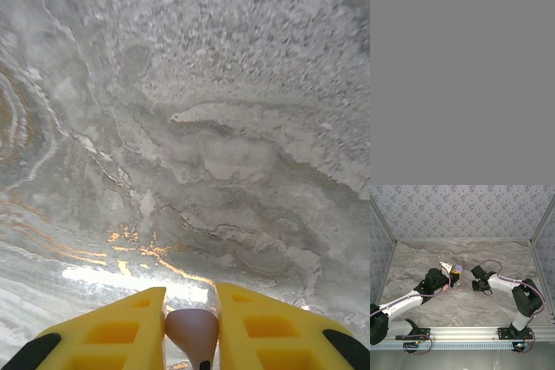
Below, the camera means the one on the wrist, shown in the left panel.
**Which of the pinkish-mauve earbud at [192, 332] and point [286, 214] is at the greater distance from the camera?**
Point [286, 214]

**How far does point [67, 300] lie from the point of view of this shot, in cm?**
12.7 centimetres

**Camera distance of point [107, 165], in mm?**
114 millimetres

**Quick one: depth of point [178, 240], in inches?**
4.5 inches

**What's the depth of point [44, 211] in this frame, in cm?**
12.2 centimetres

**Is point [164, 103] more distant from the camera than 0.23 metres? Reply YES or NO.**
NO

